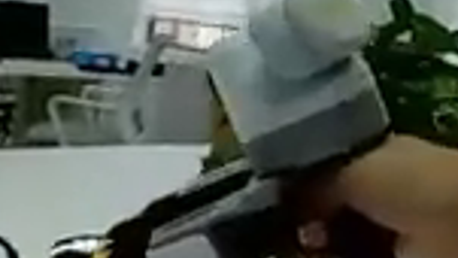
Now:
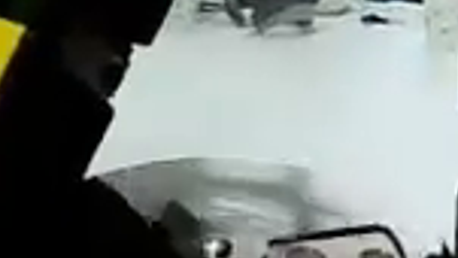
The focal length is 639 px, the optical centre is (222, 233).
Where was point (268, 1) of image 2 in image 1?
out of view
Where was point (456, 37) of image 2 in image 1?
out of view
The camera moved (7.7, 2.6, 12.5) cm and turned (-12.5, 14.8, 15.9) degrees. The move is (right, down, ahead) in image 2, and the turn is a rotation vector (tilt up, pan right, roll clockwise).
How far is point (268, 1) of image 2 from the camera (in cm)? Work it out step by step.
In image 1: out of view, so can't triangulate
Estimated depth ≈ 82.5 cm
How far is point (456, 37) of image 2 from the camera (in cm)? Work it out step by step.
In image 1: out of view, so can't triangulate
Estimated depth ≈ 74.2 cm
